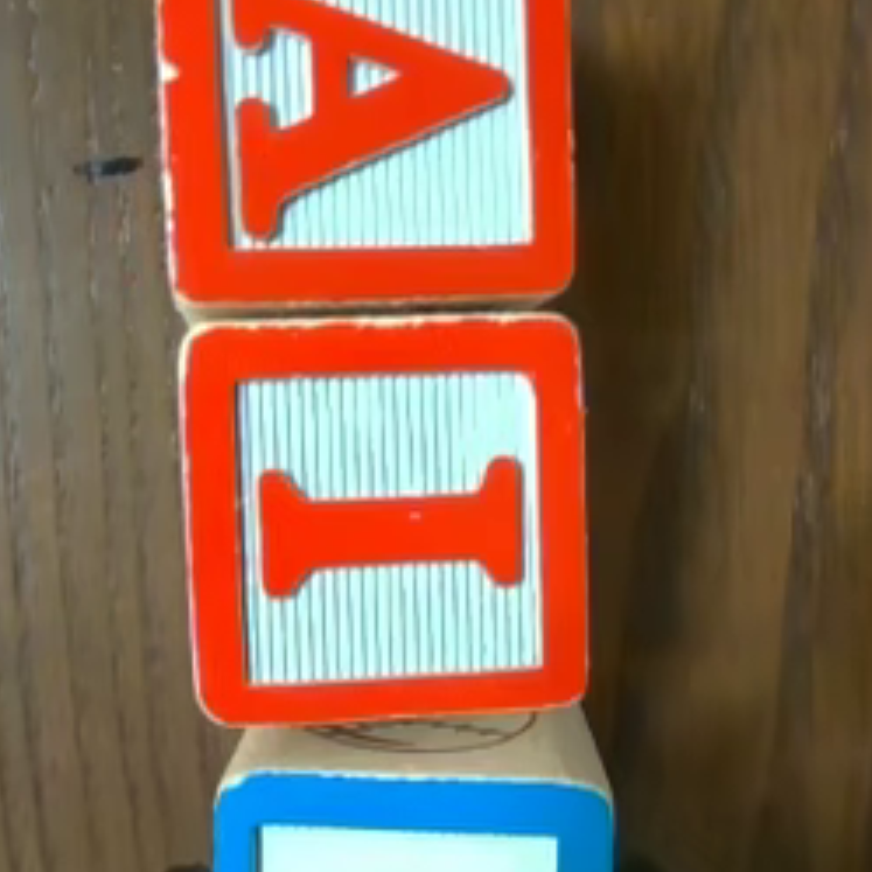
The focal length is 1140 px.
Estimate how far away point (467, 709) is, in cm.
7.9
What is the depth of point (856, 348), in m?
0.115
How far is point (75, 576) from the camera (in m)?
0.109
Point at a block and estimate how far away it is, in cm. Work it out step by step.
Pixel: (358, 110)
Endpoints: (161, 113), (567, 99)
Span in pixels = sqrt((567 - 161)**2 + (113 - 99)**2) = 406 px
Actual span ~ 2.8 cm
Depth = focal length * actual span / span in pixels = 1140 * 2.8 / 406 = 7.9 cm
